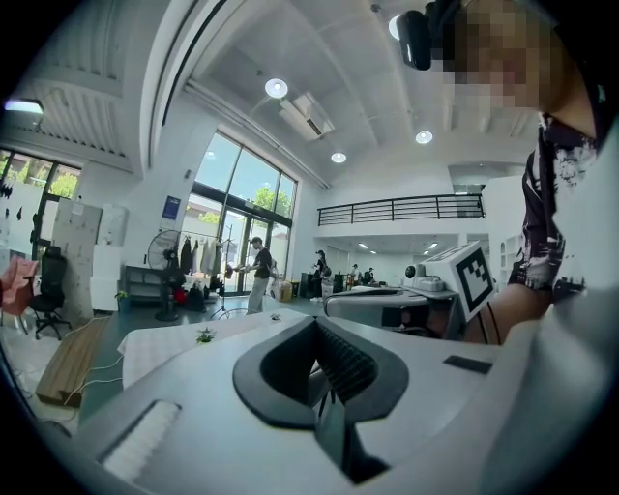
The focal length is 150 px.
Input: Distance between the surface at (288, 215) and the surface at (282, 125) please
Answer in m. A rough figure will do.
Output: 3.2
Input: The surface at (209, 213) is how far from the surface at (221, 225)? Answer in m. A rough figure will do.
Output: 0.4
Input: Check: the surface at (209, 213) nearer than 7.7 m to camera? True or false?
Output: true
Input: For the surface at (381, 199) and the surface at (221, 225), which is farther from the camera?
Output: surface at (381, 199)
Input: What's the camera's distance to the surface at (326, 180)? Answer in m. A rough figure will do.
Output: 6.4
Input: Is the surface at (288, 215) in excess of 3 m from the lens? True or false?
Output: true
